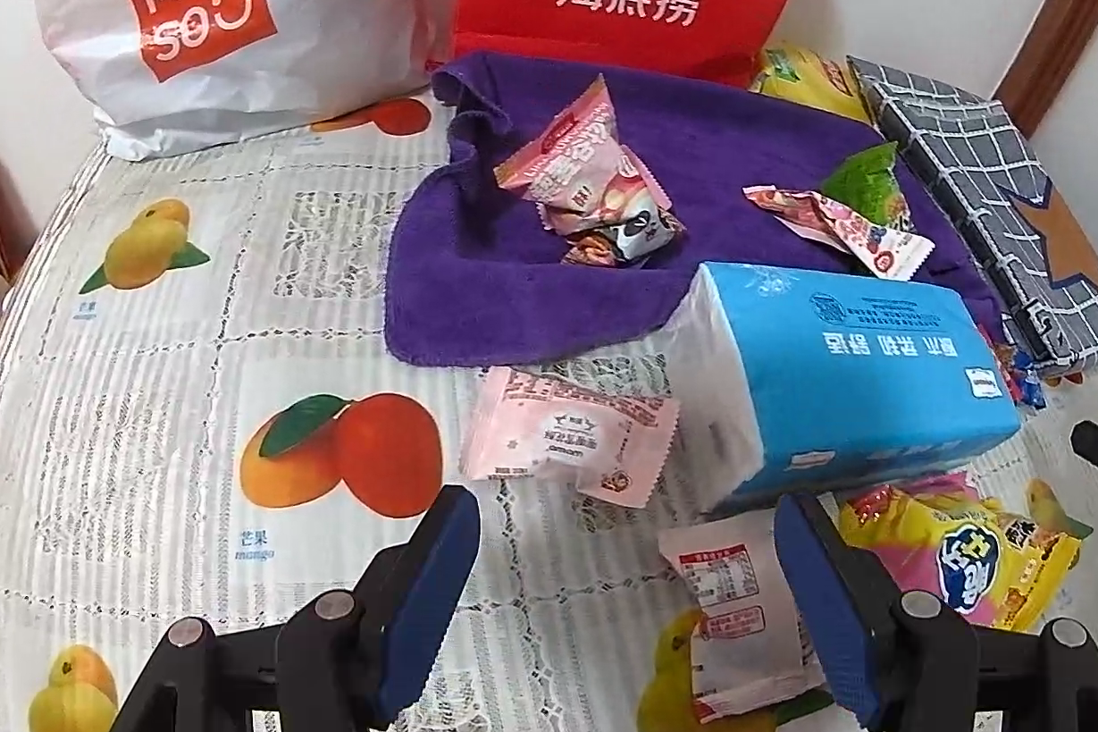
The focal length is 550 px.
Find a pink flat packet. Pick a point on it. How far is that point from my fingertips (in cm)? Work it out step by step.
Where the fingertips would meet: pixel (625, 497), depth ~ 13.1 cm
Pink flat packet: pixel (565, 432), depth ~ 19.6 cm
Ahead = object depth - fingertip depth = 19.6 - 13.1 = 6.5 cm
Right of the fingertips ~ -2.2 cm
Down from the fingertips ~ -0.7 cm
Distance = sqrt(ahead**2 + right**2 + down**2) = sqrt(6.5**2 + (-2.2)**2 + (-0.7)**2) = 6.9 cm
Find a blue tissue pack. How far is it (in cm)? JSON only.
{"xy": [851, 378], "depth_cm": 19.3}
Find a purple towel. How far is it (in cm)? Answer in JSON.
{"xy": [548, 289], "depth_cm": 21.4}
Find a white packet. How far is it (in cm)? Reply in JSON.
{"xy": [740, 619], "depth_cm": 16.8}
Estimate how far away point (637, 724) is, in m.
0.156
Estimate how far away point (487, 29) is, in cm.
31.1
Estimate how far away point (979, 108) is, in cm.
47.0
